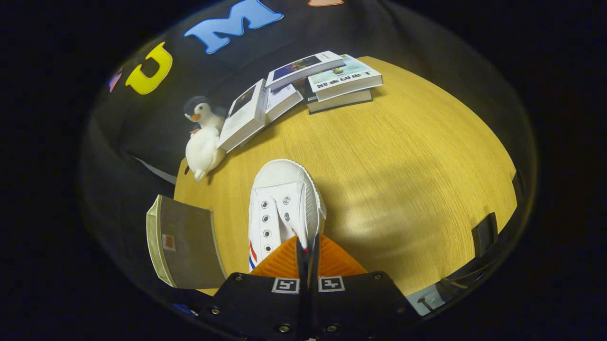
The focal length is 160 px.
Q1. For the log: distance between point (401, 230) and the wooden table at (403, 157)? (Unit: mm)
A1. ~143mm

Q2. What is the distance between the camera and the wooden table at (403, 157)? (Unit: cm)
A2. ~23.5cm

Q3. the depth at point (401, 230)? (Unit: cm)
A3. ~19.5cm

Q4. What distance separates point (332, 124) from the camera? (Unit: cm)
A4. ~32.7cm

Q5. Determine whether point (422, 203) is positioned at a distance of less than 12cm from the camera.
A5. no

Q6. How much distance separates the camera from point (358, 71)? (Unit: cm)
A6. ~27.3cm

